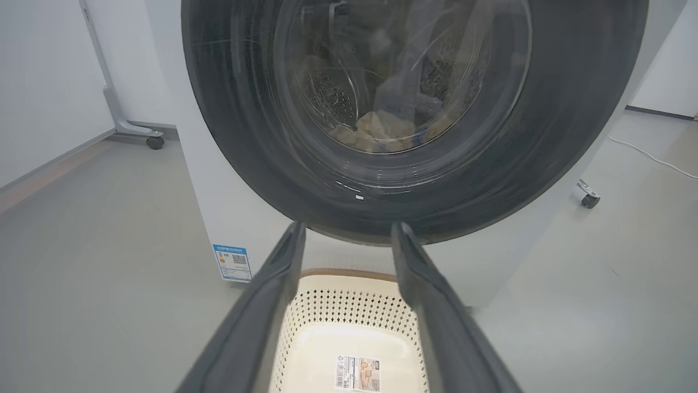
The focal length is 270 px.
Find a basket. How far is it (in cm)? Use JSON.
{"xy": [349, 281], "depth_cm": 49.7}
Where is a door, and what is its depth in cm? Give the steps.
Location: (572, 109)
Edges: (205, 122), (606, 122)
Apparent span = 606 − 205 = 401 px
True span ≈ 46.5 cm
Distance from the camera = focal length × true span / apparent span = 270 × 46.5 / 401 = 31.3 cm
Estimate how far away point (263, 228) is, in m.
0.481
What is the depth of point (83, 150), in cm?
106.9
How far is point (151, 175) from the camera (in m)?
0.953
